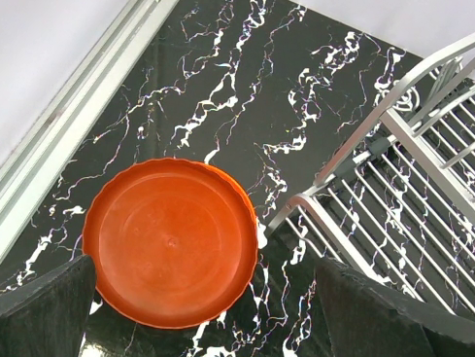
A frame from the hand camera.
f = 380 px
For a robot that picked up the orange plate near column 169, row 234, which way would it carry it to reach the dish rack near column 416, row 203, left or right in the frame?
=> right
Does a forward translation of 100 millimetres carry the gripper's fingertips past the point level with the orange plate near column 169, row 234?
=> no
